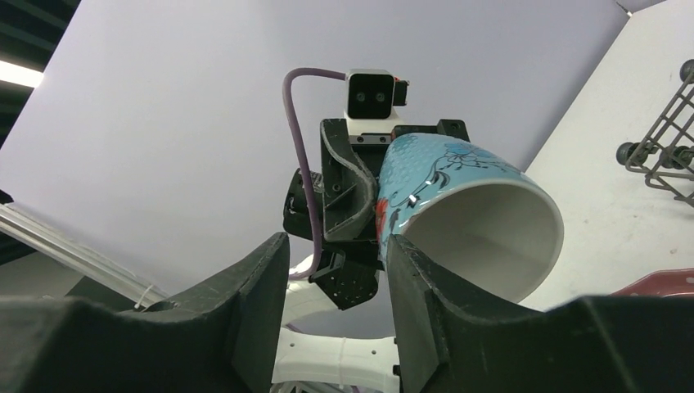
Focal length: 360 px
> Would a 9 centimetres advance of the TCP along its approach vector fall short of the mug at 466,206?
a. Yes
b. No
b.
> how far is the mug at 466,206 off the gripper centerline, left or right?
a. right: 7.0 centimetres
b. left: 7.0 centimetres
a.
